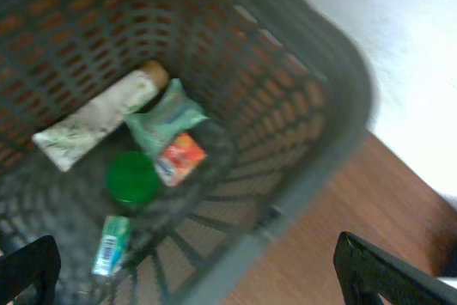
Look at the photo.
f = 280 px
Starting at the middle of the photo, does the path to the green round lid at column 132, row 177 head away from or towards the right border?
Away from.
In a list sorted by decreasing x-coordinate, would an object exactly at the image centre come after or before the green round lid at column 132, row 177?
Before.
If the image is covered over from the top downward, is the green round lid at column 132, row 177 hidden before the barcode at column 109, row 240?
Yes.
